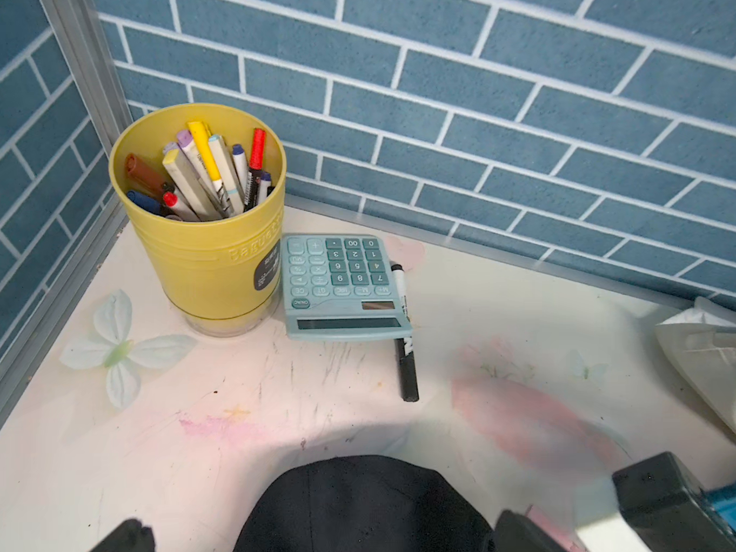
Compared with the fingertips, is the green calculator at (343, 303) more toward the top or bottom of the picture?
Top

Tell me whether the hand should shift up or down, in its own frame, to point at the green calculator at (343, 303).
Down

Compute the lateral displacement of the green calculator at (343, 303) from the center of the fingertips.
Right: 2.1 cm

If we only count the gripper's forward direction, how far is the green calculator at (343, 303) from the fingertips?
26.5 cm

